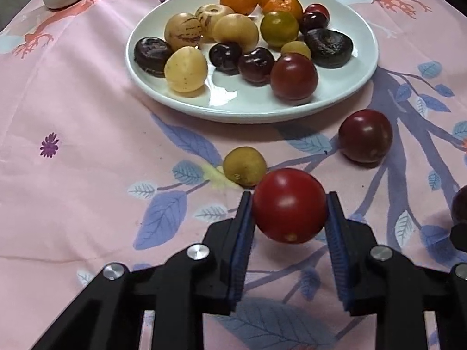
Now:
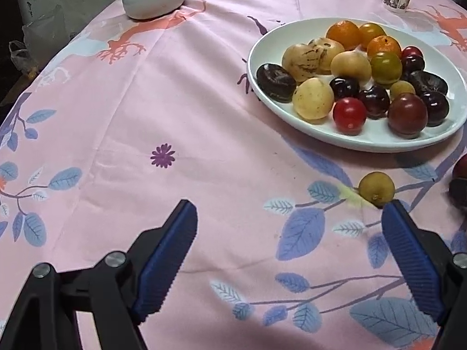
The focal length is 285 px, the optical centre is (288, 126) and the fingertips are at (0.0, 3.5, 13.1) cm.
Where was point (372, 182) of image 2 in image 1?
[233, 159]
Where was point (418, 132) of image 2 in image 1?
[307, 97]
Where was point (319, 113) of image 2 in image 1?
[188, 85]
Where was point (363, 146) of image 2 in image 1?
[235, 118]
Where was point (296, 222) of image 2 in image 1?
[157, 207]
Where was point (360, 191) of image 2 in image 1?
[224, 170]
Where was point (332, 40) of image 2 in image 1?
[222, 5]
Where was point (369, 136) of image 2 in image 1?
[246, 105]
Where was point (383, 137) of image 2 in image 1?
[264, 105]
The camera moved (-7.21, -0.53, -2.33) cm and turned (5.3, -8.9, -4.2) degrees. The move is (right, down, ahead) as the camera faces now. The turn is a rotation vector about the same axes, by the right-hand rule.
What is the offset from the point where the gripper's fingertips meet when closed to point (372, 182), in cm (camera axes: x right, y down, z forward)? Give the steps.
In image 1: (233, 159)
Lens distortion: small
With the camera's turn undone = (233, 159) rotated by (-5.3, 8.9, 4.2) degrees = (274, 183)
Parallax in x = 274 − 372 = -98 px
Pixels from centre = 274 − 288 = -14 px
Depth = (focal length × move right − pixels from centre × move ahead) ÷ parallax = (285 × (-7.21) − (-14) × (-2.33)) ÷ (-98) = (-2054.85 − 32.62) ÷ (-98) = -2087.47 ÷ (-98) = 21.3 cm
Right of the camera ≈ 6.5 cm
Down from the camera ≈ 4.3 cm
From the fingertips = (right, down, depth) − fingertips = (6.5, 4.3, 21.3) − (0.0, 3.5, 13.1) = (6.5, 0.8, 8.2) cm
Between the fingers? no
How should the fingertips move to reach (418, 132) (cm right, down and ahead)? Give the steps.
In image 1: (307, 97)
Lens distortion: too large to triangulate
Estimated depth ≈ 25.9 cm
Right of the camera ≈ 12.7 cm
Down from the camera ≈ 0.6 cm
From the fingertips = (right, down, depth) − fingertips = (12.7, 0.6, 25.9) − (0.0, 3.5, 13.1) = (12.7, -2.9, 12.8) cm
Between the fingers? no
